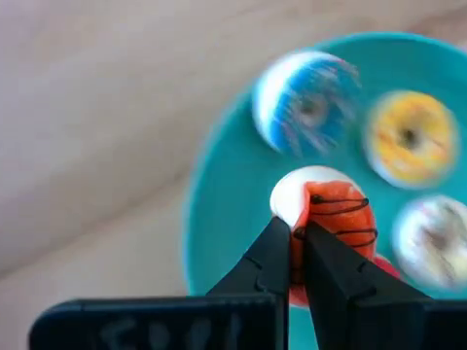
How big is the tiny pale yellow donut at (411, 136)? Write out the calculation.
True size ≈ 5.5 cm
Edge pixels: (407, 186), (413, 91)
Apparent size = √((413 − 407)² + (186 − 91)²) = 95 px
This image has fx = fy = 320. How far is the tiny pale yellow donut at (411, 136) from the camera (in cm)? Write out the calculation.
Depth = focal length × true size ÷ apparent size = 320 × 5.5 ÷ 95 = 18.5 cm
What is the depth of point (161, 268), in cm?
17.5
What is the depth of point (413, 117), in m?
0.18
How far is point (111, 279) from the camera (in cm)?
17.0
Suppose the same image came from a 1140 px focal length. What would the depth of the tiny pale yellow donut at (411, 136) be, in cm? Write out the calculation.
Depth = focal length × true size ÷ apparent size = 1140 × 5.5 ÷ 95 = 66.0 cm
